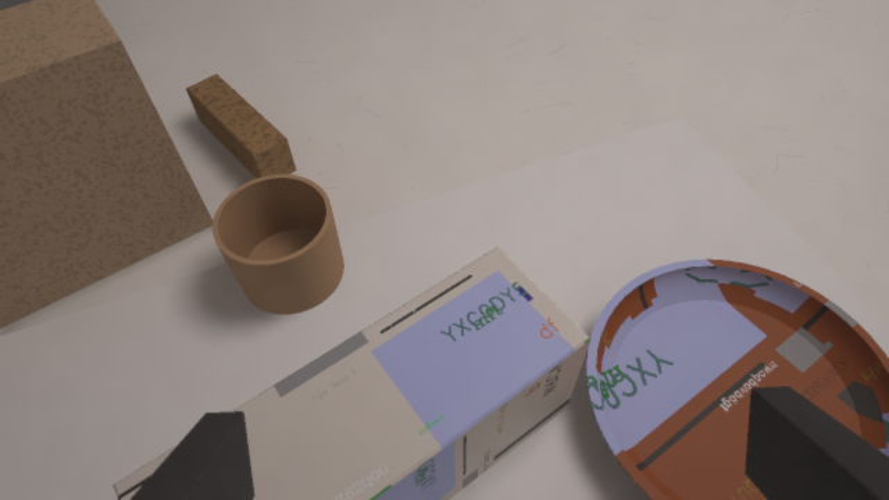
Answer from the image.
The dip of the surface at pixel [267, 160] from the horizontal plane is 90°.
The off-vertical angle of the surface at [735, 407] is 90°.
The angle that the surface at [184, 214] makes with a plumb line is 0°.
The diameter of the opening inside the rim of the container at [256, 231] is 40 mm.
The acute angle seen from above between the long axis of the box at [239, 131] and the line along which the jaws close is 50°.
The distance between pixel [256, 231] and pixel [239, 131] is 54 mm.
